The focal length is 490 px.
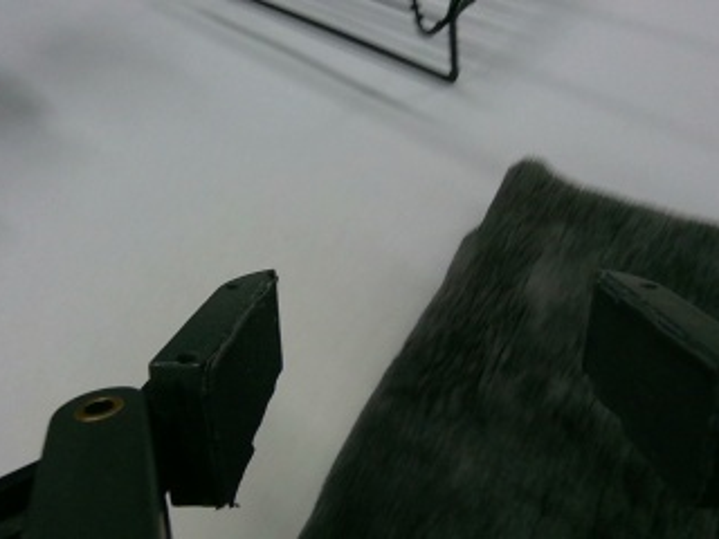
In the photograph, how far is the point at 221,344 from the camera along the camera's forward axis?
0.073m

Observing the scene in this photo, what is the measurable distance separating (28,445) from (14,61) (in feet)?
0.895

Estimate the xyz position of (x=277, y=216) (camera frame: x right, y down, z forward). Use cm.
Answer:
(-3.5, -2.3, 21.1)

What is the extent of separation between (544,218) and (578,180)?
3.1cm

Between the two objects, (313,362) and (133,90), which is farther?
(133,90)

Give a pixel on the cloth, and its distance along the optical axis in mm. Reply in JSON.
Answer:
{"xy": [544, 472], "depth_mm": 128}

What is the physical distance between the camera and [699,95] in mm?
205

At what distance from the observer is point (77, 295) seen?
0.682 feet

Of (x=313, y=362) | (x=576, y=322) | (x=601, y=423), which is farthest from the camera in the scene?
(x=313, y=362)

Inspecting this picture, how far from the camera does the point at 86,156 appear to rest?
0.259 metres

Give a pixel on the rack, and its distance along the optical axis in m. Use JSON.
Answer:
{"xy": [452, 59], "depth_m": 0.230}

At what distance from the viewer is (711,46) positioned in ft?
0.723

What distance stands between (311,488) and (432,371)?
0.166 ft

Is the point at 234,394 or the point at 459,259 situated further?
the point at 459,259

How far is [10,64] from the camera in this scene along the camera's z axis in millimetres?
329

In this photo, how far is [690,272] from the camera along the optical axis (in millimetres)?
155

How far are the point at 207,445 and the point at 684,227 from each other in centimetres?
16.9

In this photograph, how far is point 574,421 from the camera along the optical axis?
4.89 inches

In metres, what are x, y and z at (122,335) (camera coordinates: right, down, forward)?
(-0.090, 0.025, 0.192)
